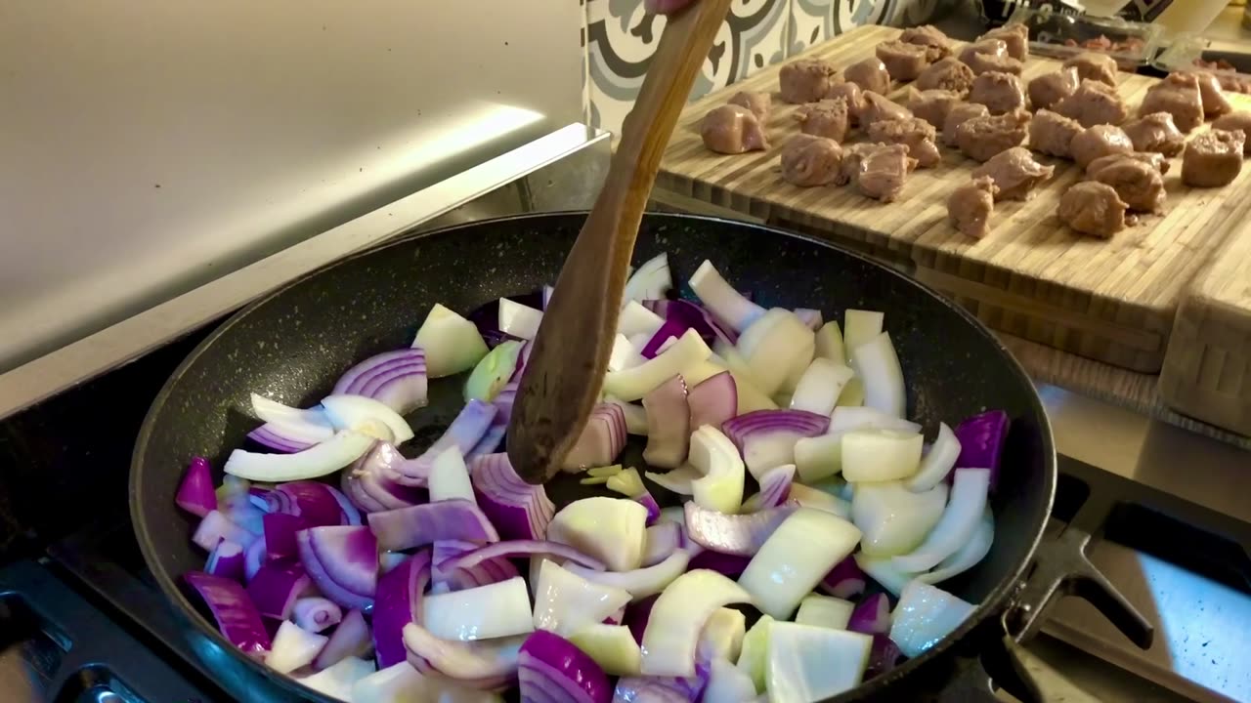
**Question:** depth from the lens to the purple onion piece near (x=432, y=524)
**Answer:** 44.7 cm.

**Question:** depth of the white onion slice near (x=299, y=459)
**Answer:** 46.6 cm.

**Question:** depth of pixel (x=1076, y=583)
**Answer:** 41.1 cm.

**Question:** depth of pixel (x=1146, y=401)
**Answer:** 53.9 cm.

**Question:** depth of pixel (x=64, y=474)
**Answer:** 44.3 cm.

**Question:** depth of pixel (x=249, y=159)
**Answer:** 48.3 cm.

